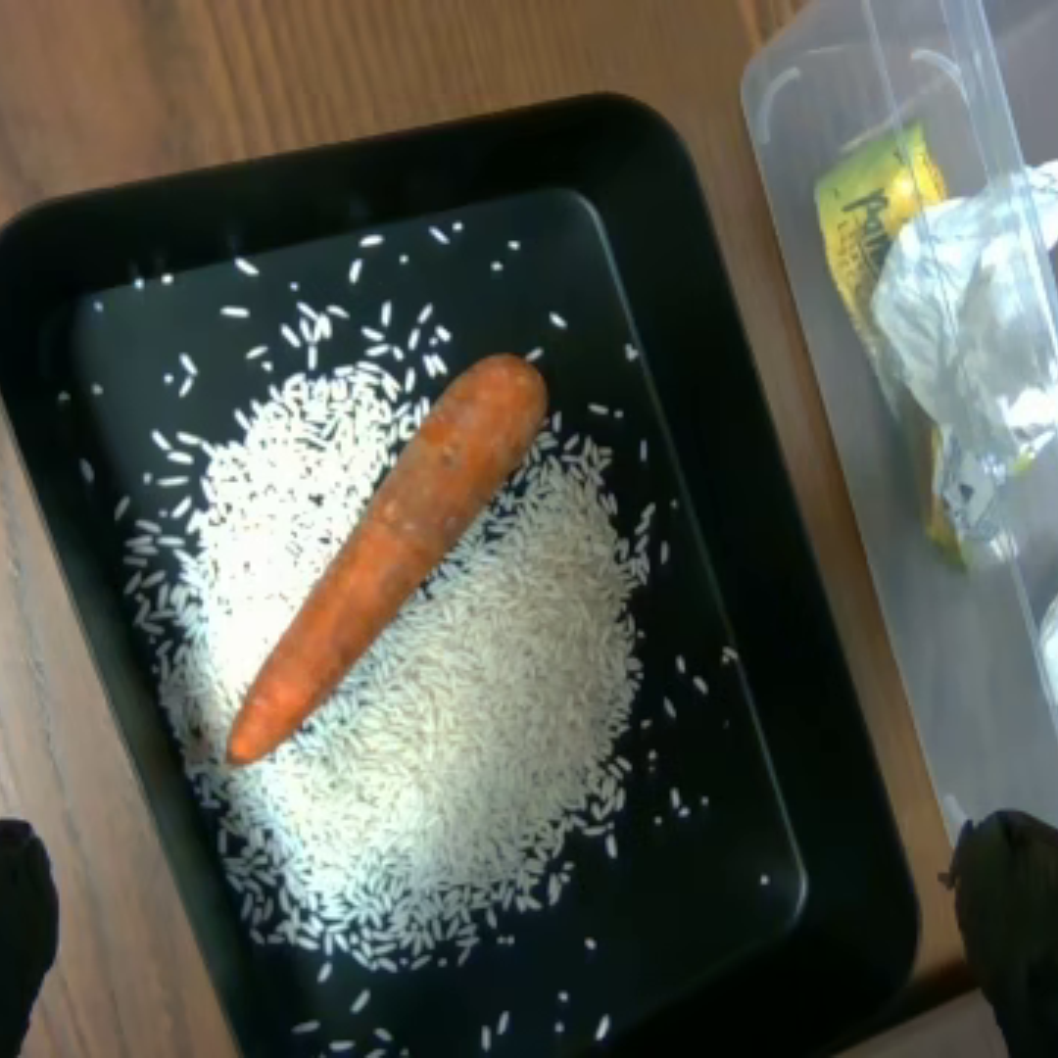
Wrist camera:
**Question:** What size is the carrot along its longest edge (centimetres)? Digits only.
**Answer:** 12.7

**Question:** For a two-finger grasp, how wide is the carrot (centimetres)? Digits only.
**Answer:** 2.1

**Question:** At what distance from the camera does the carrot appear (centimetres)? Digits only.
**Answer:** 25.1

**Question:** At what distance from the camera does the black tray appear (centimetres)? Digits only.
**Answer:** 30.2

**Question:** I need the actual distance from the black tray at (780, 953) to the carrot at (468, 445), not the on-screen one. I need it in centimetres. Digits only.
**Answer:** 19.1

